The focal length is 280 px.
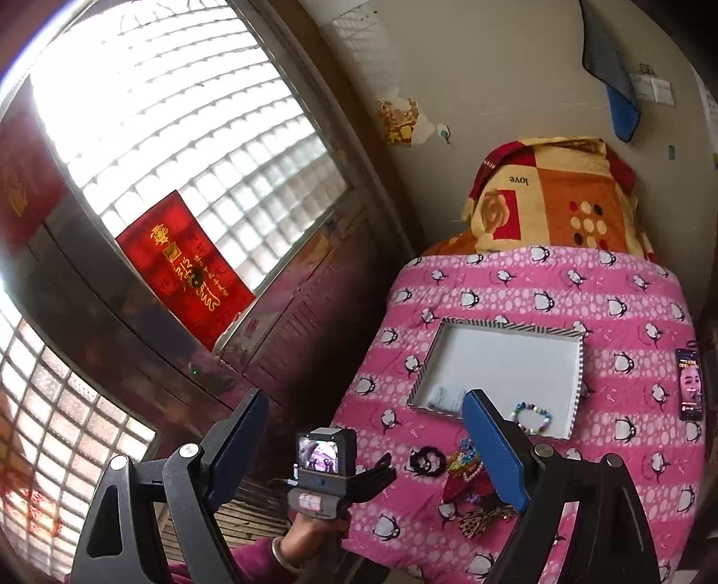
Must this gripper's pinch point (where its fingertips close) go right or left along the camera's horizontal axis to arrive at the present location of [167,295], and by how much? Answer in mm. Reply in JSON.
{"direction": "left", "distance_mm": 356}

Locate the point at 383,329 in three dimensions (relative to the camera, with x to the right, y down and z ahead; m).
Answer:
(0.058, 0.028, 0.730)

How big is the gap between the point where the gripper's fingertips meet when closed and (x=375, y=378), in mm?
522

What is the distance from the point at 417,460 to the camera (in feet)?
1.539

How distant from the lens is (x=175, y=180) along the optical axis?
1.337 feet

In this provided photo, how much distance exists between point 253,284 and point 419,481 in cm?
52.9

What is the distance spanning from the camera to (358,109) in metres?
0.729

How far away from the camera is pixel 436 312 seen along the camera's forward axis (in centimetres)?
68.8

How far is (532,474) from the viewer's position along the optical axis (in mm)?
67

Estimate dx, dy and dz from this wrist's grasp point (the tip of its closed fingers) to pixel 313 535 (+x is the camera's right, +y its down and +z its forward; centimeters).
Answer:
(-6.2, 24.1, 14.2)

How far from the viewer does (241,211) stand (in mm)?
536

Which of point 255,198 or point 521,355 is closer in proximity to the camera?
point 521,355

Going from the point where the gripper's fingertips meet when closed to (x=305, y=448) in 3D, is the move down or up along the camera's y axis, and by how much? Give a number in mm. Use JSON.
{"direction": "down", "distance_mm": 141}

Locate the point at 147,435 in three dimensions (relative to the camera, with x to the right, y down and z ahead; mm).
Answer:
(-435, 236, 400)

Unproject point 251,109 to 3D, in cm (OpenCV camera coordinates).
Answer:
(-27.4, -52.0, 50.2)

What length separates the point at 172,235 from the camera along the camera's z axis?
0.413m

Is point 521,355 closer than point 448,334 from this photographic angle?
Yes

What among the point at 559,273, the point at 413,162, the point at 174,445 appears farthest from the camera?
the point at 413,162

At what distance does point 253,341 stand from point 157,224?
322 mm

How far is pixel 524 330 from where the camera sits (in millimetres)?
518

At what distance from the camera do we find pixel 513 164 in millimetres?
632

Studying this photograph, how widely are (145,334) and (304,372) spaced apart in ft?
1.370

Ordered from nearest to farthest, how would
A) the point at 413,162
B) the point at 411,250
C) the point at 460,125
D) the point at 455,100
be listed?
the point at 455,100, the point at 460,125, the point at 413,162, the point at 411,250

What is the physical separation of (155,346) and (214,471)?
1.523ft

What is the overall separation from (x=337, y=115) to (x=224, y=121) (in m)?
0.395

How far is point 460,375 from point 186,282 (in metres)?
0.578

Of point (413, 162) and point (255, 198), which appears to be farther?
point (413, 162)
